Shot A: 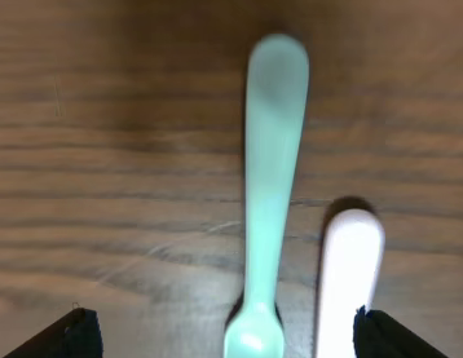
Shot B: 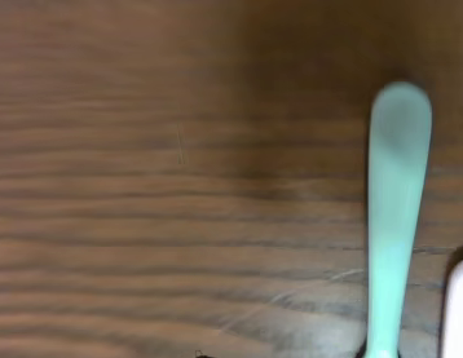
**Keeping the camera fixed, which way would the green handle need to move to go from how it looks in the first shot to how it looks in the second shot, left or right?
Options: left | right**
right

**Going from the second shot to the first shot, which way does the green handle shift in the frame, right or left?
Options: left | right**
left

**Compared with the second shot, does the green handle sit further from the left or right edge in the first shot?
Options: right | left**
right

